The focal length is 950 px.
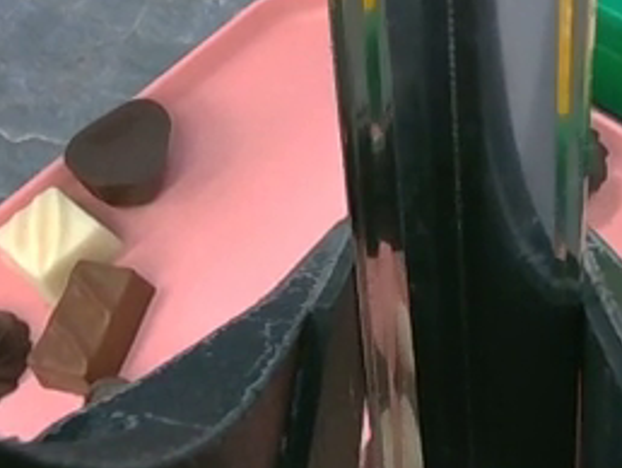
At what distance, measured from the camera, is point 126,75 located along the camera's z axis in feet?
1.132

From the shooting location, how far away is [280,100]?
1.059ft

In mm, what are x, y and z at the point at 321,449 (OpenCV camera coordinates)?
(2, 22, 101)

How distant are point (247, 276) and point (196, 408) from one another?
0.206 m

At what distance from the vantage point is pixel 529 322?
0.342 feet

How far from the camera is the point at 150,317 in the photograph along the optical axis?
0.289 metres

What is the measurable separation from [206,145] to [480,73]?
9.34 inches

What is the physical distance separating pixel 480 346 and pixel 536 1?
39mm

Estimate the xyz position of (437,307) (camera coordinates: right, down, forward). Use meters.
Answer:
(0.014, 0.008, 0.103)

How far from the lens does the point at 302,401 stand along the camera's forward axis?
91 mm

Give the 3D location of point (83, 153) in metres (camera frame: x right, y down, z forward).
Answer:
(-0.068, -0.025, 0.302)

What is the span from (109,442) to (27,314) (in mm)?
232

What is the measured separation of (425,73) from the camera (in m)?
0.087

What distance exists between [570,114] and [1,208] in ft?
0.791

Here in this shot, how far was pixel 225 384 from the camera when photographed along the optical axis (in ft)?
0.297

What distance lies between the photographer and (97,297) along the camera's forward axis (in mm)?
279

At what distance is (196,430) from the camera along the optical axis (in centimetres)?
7.9
